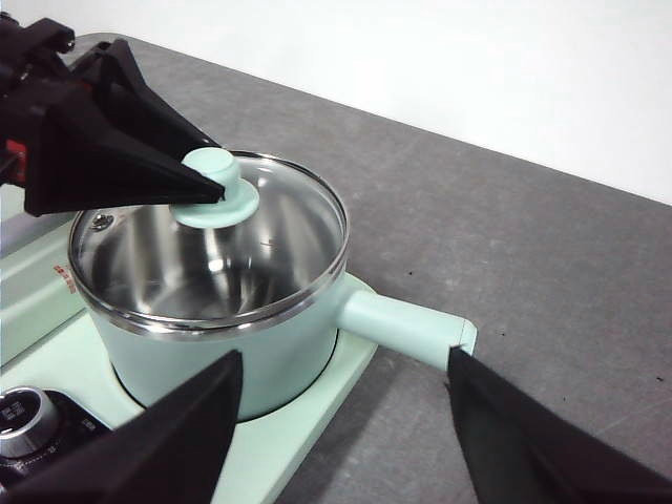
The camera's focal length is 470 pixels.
* **tool tip to the red-printed label @ column 59, row 268 along axis:** 191mm
* **required lateral move for the red-printed label @ column 59, row 268:** left
* **the lid @ column 145, row 268 left or right of hand:** left
* **the lid @ column 145, row 268 forward distance from tips along the gripper's axis:** 143mm
